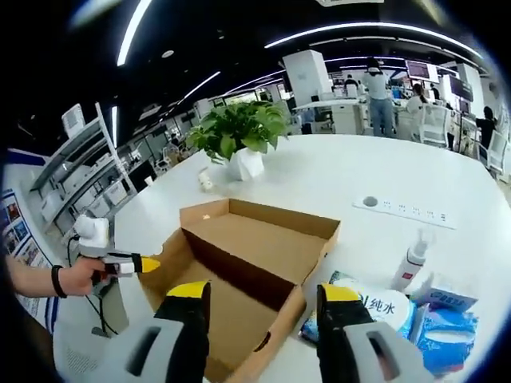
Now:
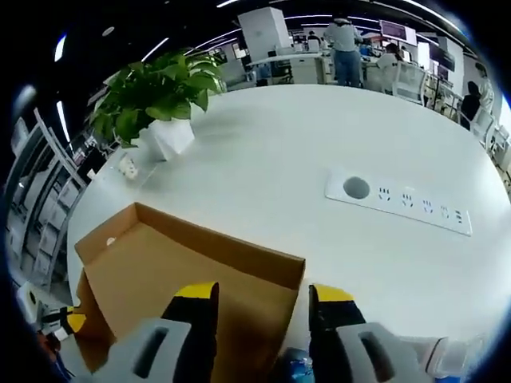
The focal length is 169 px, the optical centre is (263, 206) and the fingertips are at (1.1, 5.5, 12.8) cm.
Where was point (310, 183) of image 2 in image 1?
[344, 198]
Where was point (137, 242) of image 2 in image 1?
[228, 222]
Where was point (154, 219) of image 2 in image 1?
[243, 208]
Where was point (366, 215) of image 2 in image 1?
[375, 215]
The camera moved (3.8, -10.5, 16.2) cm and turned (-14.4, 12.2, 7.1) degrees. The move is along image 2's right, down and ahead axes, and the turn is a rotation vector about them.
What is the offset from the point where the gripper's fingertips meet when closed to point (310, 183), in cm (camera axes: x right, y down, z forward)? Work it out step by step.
In image 1: (344, 198)
Lens distortion: small
With the camera's turn undone = (344, 198) rotated by (14.4, -12.2, -7.1) degrees = (302, 148)
Disparity in y = 148 − 183 = -35 px
Pixels from centre = 148 − 206 = -58 px
Depth = (focal length × move down − pixels from centre × move ahead) / disparity = (169 × (-10.5) − (-58) × 16.2) / (-35) = (-1774.5 − (-939.6)) / (-35) = -834.9 / (-35) = 23.9 cm
Right of the camera ≈ 7.0 cm
Down from the camera ≈ -3.3 cm
Offset = (right, down, depth) − fingertips = (7.0, -3.3, 23.9) − (1.1, 5.5, 12.8) = (5.9, -8.8, 11.1) cm
Between the fingers? no
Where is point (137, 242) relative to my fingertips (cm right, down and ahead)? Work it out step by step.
In image 1: (228, 222)
Lens distortion: too large to triangulate
Depth ≈ 21.3 cm
Right of the camera ≈ -20.3 cm
Down from the camera ≈ 6.0 cm
Offset = (right, down, depth) − fingertips = (-20.3, 6.0, 21.3) − (1.1, 5.5, 12.8) = (-21.4, 0.5, 8.5) cm
Between the fingers? no
